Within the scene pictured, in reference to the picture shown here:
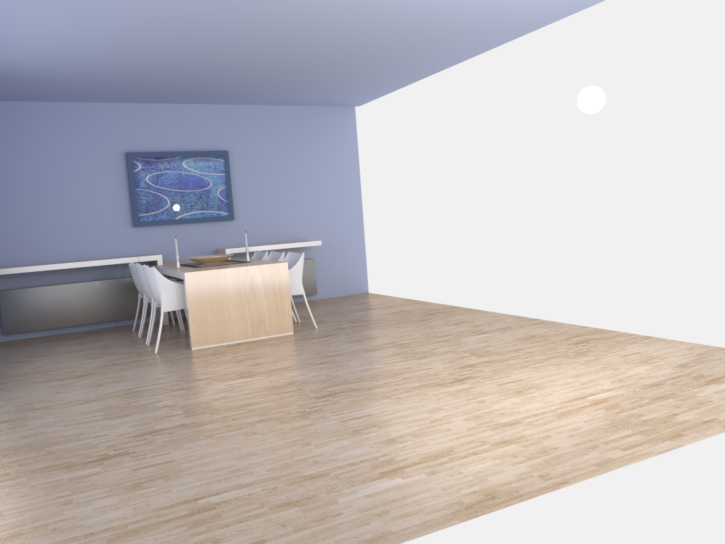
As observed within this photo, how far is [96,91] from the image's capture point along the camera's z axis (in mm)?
6894

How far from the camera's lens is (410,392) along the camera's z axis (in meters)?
3.87

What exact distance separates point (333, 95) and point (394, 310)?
2.95 m

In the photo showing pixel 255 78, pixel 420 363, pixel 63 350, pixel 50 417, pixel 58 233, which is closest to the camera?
pixel 50 417

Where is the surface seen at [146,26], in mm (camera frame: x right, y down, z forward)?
(-1682, -1907, 4881)

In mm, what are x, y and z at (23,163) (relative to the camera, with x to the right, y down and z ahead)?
(-3866, -1232, 7165)

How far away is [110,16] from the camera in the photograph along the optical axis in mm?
4604

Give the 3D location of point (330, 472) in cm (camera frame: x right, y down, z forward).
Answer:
(-14, 87, 273)

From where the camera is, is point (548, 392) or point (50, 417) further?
point (50, 417)

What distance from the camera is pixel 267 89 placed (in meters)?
7.46

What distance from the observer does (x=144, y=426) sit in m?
3.59

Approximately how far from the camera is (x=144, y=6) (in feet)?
14.6

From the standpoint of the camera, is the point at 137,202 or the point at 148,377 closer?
the point at 148,377

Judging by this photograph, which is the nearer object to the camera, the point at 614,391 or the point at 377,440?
the point at 377,440

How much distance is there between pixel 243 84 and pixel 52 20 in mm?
2690

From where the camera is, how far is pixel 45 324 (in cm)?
726

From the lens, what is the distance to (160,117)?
25.7 feet

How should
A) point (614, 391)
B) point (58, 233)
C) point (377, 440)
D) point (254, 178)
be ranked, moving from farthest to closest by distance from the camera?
point (254, 178), point (58, 233), point (614, 391), point (377, 440)

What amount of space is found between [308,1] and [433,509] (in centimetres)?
370

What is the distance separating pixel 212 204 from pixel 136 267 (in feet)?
6.25

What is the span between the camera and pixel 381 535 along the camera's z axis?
2.16m

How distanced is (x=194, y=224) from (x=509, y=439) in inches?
236

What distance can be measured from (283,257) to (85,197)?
8.44 feet
